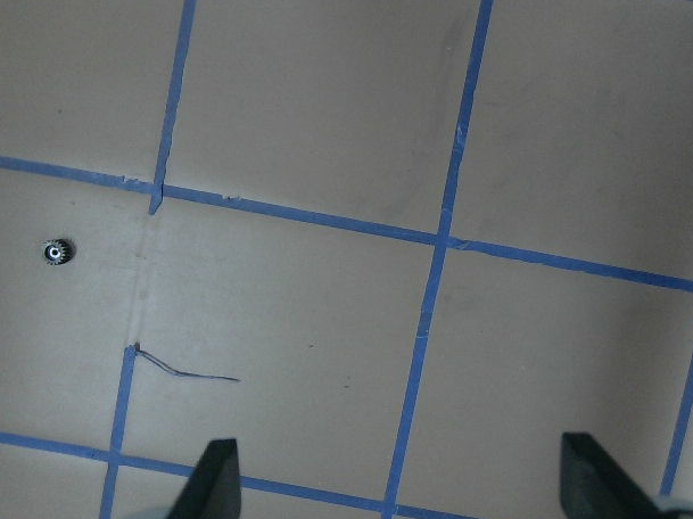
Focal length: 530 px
I need the approach-axis distance from the fingertips to the small black toothed bearing gear near (x=57, y=250). Use a full sentence.
=> Along the tool axis, the small black toothed bearing gear near (x=57, y=250) sits beyond the tool tip by 299 mm.
To aim the TCP right at the small black toothed bearing gear near (x=57, y=250), is that up or down in the image? Use a full sentence.
=> From the wrist cam's viewpoint, getting the tool on the small black toothed bearing gear near (x=57, y=250) means going up.
In the photo, does the small black toothed bearing gear near (x=57, y=250) appear to the left of the hand? Yes or no?
=> yes
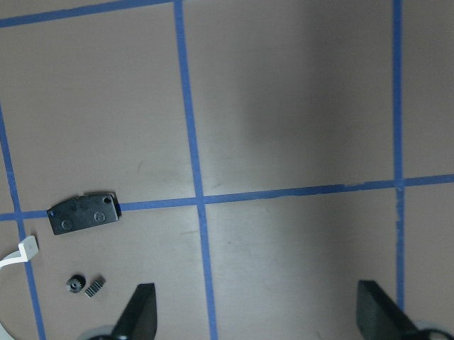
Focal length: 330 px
I need the approach-axis distance from the fingertips to the small black toothed bearing gear near (x=74, y=285). Use a full sentence.
=> Along the tool axis, the small black toothed bearing gear near (x=74, y=285) sits beyond the tool tip by 260 mm.
In the photo, does the small black toothed bearing gear near (x=74, y=285) appear to the left of the hand? Yes or no?
=> yes
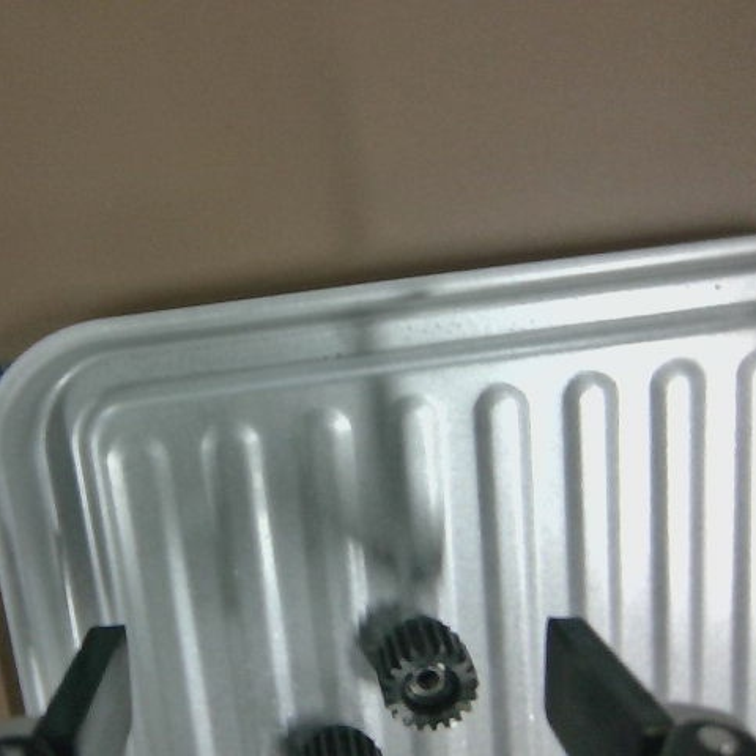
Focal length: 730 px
I need the approach-axis distance from the fingertips to the ribbed metal tray near (x=498, y=449). Use a full sentence.
=> Along the tool axis, the ribbed metal tray near (x=498, y=449) sits beyond the tool tip by 11 mm.
In the photo, does the ribbed metal tray near (x=498, y=449) appear to the left of the hand? Yes or no?
=> no
